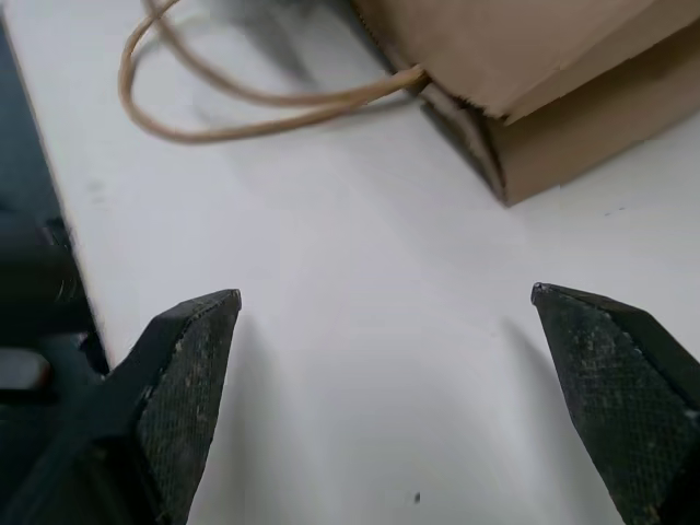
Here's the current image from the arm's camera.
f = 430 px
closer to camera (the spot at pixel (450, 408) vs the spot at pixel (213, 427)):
the spot at pixel (213, 427)
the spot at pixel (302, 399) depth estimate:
11.8 cm
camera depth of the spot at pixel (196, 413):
7.6 cm
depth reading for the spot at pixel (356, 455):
11.2 cm
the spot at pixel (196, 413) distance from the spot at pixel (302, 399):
4.6 cm
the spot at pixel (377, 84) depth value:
16.2 cm
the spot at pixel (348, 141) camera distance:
16.3 cm
